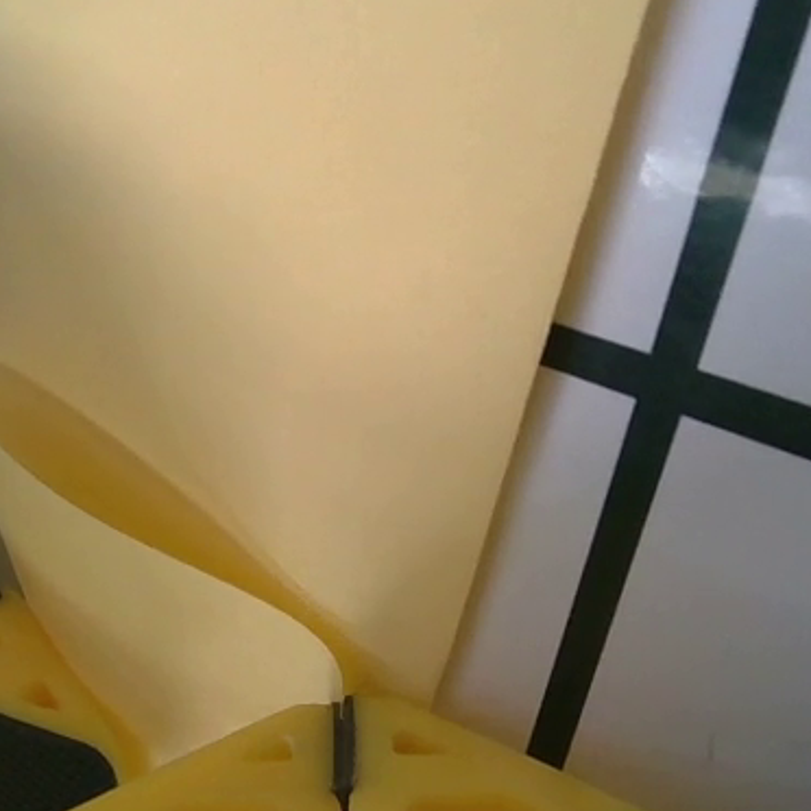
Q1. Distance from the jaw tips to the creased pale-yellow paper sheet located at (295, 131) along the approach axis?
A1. 26 millimeters

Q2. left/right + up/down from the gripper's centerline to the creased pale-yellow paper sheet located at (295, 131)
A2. 5 millimeters to the left, 61 millimeters up

